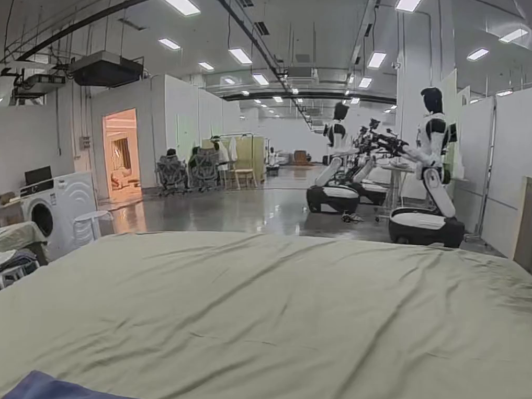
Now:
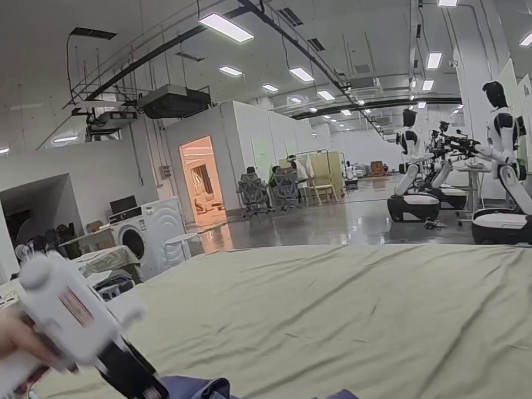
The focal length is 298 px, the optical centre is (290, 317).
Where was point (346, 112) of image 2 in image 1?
[278, 98]
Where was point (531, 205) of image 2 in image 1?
[451, 208]
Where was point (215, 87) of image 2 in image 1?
[150, 58]
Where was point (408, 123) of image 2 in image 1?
[339, 116]
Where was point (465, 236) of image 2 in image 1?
[381, 231]
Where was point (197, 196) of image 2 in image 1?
[114, 171]
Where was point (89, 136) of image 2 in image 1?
[14, 99]
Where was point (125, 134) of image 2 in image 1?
[50, 100]
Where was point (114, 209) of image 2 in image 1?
[28, 180]
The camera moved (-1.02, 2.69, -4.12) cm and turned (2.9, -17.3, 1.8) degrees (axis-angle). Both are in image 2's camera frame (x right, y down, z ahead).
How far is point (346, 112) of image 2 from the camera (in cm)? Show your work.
In image 1: (278, 98)
Lens distortion: too large to triangulate
Depth: about 713.2 cm
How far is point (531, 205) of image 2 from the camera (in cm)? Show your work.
In image 1: (451, 208)
Lens distortion: too large to triangulate
Depth: about 196.6 cm
